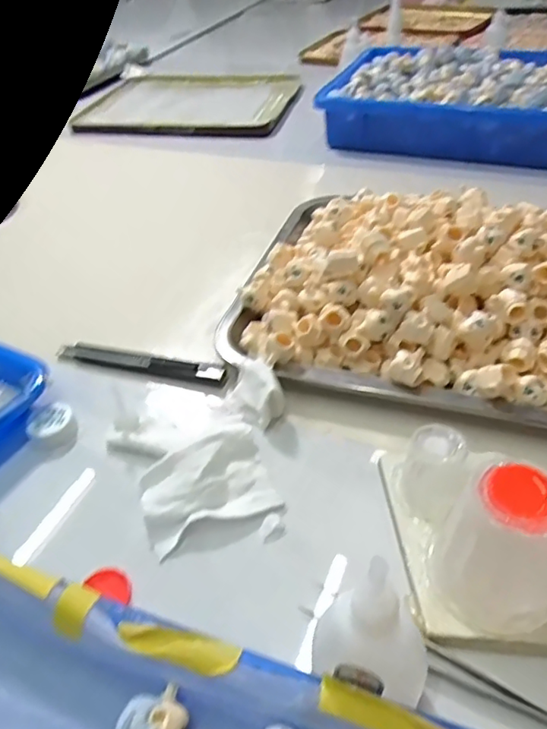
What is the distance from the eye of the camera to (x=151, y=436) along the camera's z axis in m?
0.337

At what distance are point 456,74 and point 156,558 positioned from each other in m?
0.680

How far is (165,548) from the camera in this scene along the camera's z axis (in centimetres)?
28.7

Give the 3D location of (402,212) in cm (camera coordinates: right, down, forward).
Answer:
(10.0, -11.8, 42.3)

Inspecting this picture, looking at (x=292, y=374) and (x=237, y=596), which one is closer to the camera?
(x=237, y=596)

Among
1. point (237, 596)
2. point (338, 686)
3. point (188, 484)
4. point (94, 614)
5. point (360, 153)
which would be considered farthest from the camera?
point (360, 153)

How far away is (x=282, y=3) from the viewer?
1.354 m

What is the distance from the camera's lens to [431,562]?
259 mm

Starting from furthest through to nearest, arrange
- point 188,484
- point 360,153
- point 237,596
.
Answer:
1. point 360,153
2. point 188,484
3. point 237,596

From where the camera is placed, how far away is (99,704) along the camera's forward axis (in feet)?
0.758

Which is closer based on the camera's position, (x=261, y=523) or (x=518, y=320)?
(x=261, y=523)

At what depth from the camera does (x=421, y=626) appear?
243 millimetres

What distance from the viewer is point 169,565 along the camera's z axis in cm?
28.2

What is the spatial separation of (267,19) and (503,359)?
4.617 ft

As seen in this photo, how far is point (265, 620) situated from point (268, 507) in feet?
0.193

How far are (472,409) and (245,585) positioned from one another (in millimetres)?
167

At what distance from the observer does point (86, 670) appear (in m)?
0.239

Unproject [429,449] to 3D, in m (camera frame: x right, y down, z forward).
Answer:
(0.078, 0.043, 0.274)

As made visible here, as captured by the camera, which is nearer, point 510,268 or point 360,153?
point 510,268

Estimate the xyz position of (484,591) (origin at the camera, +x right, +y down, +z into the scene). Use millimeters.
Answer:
(94, 102, 245)

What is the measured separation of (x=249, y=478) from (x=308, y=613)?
0.268ft

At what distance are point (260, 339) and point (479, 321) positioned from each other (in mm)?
145

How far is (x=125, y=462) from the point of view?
333 mm
